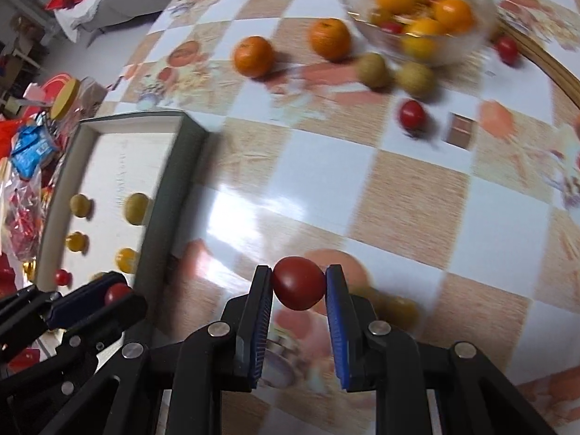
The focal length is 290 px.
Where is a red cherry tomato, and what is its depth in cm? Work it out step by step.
Position in the image: (297, 278)
Opposite edges: (299, 256), (299, 310)
Apparent span = 310 − 256 = 54 px
True span ≈ 2.3 cm
Depth = focal length × true span / apparent span = 290 × 2.3 / 54 = 12.4 cm
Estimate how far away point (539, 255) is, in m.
0.131
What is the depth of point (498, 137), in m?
0.159
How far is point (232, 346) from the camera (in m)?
0.076
